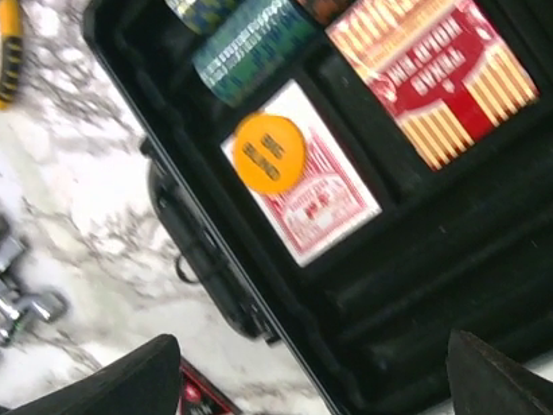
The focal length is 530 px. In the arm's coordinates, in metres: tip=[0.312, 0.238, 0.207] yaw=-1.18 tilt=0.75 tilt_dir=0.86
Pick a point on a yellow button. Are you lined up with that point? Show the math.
Yellow button: pixel (268, 140)
Going straight down, the gripper lands at: (442, 248)
Offset right in the picture ≈ -0.101 m
Offset up in the picture ≈ 0.063 m
Picture right, in the arm's axes = (cos(yaw), sin(yaw)) = (cos(-1.18), sin(-1.18)) = (0.381, -0.925)
Picture up, in the arm's axes = (-sin(yaw), cos(yaw)) = (0.925, 0.381)
Move = offset right * picture right + offset up * picture up = -0.101 * (0.381, -0.925) + 0.063 * (0.925, 0.381) = (0.020, 0.117) m
Target = tip + move = (0.312, 0.238) + (0.020, 0.117) = (0.332, 0.355) m
Distance to move = sqrt(0.020^2 + 0.117^2) = 0.119 m
Lined up (within 0.02 m)? 0.119 >= 0.02, so no
